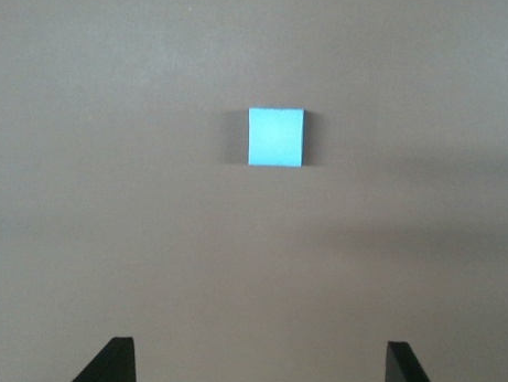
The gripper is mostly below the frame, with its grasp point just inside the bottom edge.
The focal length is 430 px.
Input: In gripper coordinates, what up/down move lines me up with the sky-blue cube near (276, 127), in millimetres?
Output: 118 up
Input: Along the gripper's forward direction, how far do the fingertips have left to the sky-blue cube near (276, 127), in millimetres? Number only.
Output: 311
